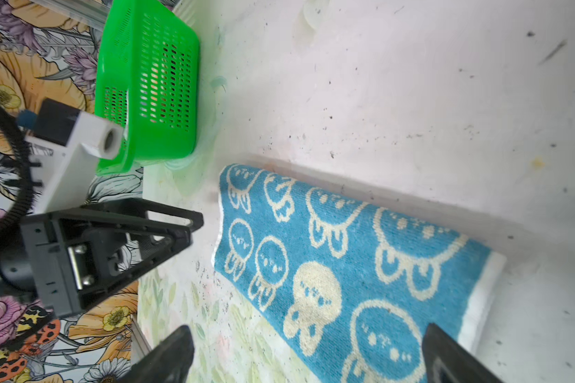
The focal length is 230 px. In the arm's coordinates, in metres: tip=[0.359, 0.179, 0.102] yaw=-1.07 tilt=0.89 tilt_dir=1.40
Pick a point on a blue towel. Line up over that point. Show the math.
Blue towel: at (349, 272)
Where the gripper would land: (386, 291)
Offset right in the picture ≈ -0.028 m
Offset up in the picture ≈ 0.006 m
Picture right, in the arm's axes = (cos(yaw), sin(yaw)) = (cos(-1.07), sin(-1.07)) = (0.480, -0.877)
Picture up, in the arm's axes = (-sin(yaw), cos(yaw)) = (0.877, 0.480)
Move = offset right · picture right + offset up · picture up = -0.028 · (0.480, -0.877) + 0.006 · (0.877, 0.480) = (-0.008, 0.027) m
Goal = tip + move = (0.359, 0.179) + (-0.008, 0.027) = (0.351, 0.206) m
Distance to move = √((-0.008)² + 0.027²) = 0.028 m
Lined up already (within 0.02 m)? 0.028 ≥ 0.02, so no
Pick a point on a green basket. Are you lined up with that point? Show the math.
Green basket: at (150, 46)
Where the gripper would land: (386, 291)
Offset right in the picture ≈ -0.294 m
Offset up in the picture ≈ 0.259 m
Picture right, in the arm's axes = (cos(yaw), sin(yaw)) = (cos(-1.07), sin(-1.07)) = (0.480, -0.877)
Picture up, in the arm's axes = (-sin(yaw), cos(yaw)) = (0.877, 0.480)
Move = offset right · picture right + offset up · picture up = -0.294 · (0.480, -0.877) + 0.259 · (0.877, 0.480) = (0.086, 0.382) m
Goal = tip + move = (0.359, 0.179) + (0.086, 0.382) = (0.445, 0.561) m
Distance to move = √(0.086² + 0.382²) = 0.392 m
Lined up (within 0.02 m)? 0.392 ≥ 0.02, so no
